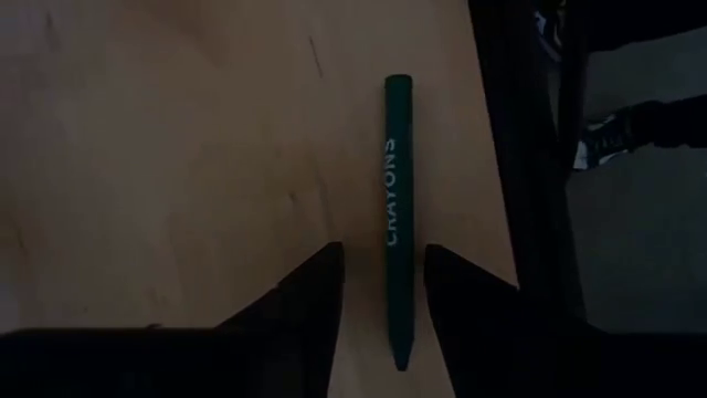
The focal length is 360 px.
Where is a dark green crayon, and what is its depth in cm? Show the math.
Position in the image: (398, 199)
Edges: (397, 74), (401, 370)
Size in pixels = sqrt((401 - 397)^2 + (370 - 74)^2) = 296 px
Real size: about 9.1 cm
Distance from the camera = focal length * real size / size in pixels = 360 * 9.1 / 296 = 11.1 cm
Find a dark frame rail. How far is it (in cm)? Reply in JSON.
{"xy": [519, 143], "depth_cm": 11.5}
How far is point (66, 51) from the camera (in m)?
0.103
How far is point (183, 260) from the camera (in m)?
0.109
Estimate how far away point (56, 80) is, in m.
0.103
